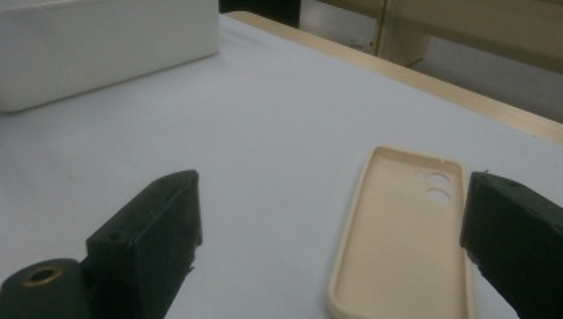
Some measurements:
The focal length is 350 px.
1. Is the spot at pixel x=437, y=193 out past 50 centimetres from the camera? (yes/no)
no
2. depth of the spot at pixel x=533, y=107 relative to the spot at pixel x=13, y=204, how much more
156.4 centimetres
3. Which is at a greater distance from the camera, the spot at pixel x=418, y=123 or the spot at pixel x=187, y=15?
the spot at pixel x=187, y=15
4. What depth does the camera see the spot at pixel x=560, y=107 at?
183.6 centimetres
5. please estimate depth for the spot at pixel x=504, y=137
33.5 centimetres
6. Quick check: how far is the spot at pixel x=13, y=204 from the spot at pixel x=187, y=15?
27.3 centimetres
